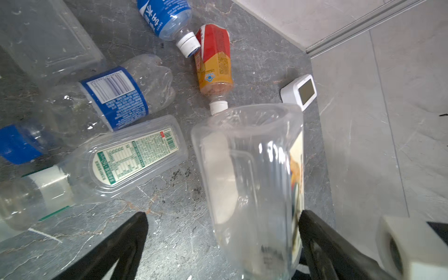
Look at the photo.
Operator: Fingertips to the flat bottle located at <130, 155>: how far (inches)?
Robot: 4
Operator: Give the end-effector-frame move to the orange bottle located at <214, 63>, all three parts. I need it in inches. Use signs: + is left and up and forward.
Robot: [+0, +3, +8]
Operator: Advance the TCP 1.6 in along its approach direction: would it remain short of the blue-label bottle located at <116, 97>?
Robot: Yes.
